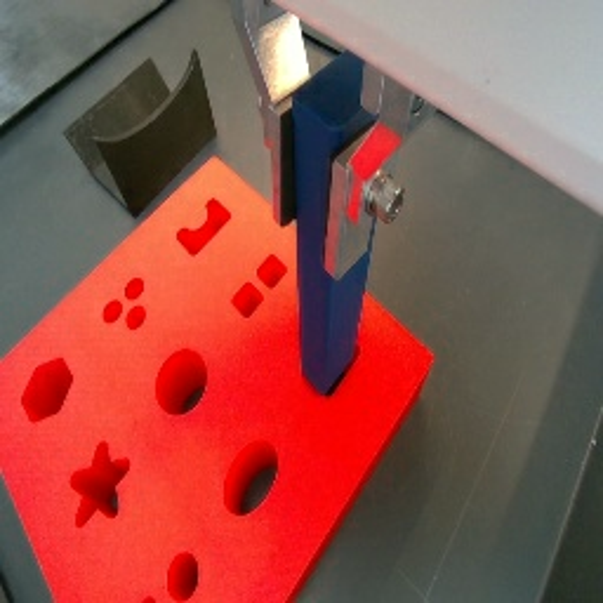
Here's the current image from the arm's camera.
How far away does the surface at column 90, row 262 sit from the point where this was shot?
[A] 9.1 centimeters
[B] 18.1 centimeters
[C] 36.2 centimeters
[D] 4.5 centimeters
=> C
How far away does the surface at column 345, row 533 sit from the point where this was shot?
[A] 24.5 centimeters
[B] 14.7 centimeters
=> A
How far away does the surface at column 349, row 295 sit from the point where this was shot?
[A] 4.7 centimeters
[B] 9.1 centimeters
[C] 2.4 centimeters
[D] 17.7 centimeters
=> D
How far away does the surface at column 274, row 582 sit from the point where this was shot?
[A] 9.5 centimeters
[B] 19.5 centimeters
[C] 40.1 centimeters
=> B
